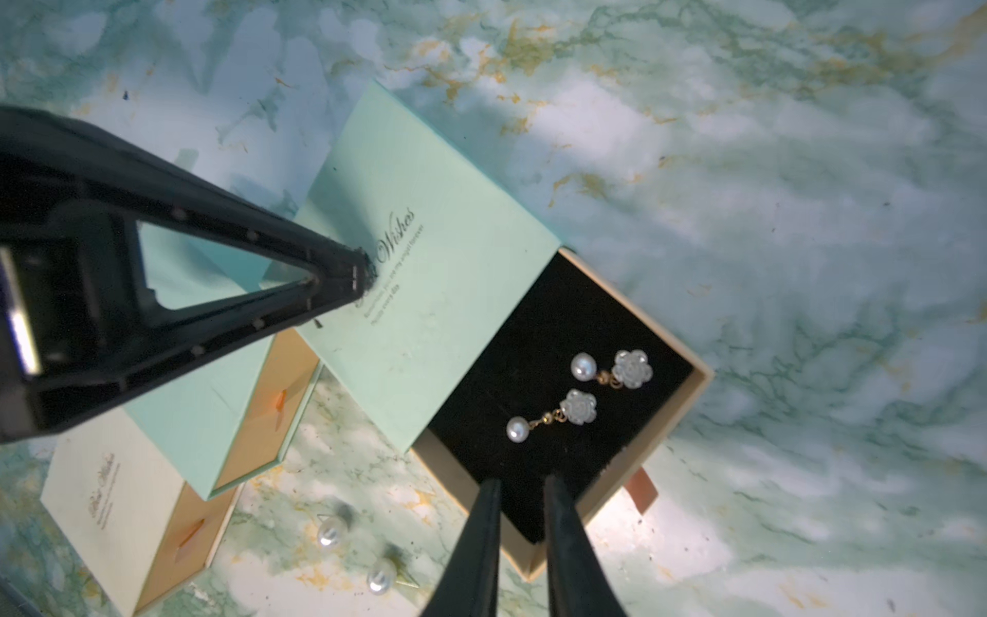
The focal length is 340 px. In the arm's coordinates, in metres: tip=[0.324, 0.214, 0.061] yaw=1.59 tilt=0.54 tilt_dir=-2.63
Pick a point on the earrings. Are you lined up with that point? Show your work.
Earrings: at (580, 407)
Going straight down, the gripper lands at: (537, 453)
Error right in the image ≈ 0.016 m
Error up in the image ≈ 0.019 m
Image right, in the arm's axes = (cos(yaw), sin(yaw)) = (cos(1.59), sin(1.59)) = (-0.019, 1.000)
Image up, in the arm's axes = (-sin(yaw), cos(yaw)) = (-1.000, -0.019)
Move = error right * image right + error up * image up = 0.016 * (-0.019, 1.000) + 0.019 * (-1.000, -0.019) = (-0.019, 0.016) m
Target = tip + move = (0.324, 0.214) + (-0.019, 0.016) = (0.305, 0.230) m
Distance to move = sqrt((-0.019)^2 + 0.016^2) = 0.025 m
Lined up (within 0.02 m)? 0.025 >= 0.02, so no
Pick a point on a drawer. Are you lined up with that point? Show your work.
Drawer: at (673, 406)
Going straight down, the gripper lands at: (537, 453)
Error right in the image ≈ 0.043 m
Error up in the image ≈ 0.022 m
Image right, in the arm's axes = (cos(yaw), sin(yaw)) = (cos(1.59), sin(1.59)) = (-0.019, 1.000)
Image up, in the arm's axes = (-sin(yaw), cos(yaw)) = (-1.000, -0.019)
Move = error right * image right + error up * image up = 0.043 * (-0.019, 1.000) + 0.022 * (-1.000, -0.019) = (-0.023, 0.043) m
Target = tip + move = (0.324, 0.214) + (-0.023, 0.043) = (0.301, 0.257) m
Distance to move = sqrt((-0.023)^2 + 0.043^2) = 0.049 m
Lined up (within 0.02 m)? 0.049 >= 0.02, so no
